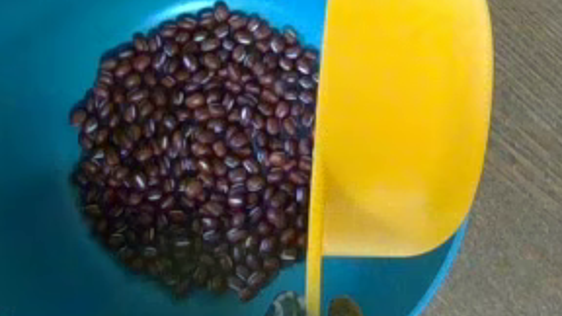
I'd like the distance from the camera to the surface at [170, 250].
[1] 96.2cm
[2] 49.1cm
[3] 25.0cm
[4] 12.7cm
[3] 25.0cm

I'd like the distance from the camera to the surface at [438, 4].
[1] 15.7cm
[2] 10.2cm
[2] 10.2cm

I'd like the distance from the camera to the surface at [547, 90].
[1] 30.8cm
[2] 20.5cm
[1] 30.8cm

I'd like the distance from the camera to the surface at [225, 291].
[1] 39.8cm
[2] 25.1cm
[2] 25.1cm

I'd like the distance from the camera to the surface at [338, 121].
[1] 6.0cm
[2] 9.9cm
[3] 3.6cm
[2] 9.9cm

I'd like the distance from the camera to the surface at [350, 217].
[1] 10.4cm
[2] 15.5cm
[1] 10.4cm

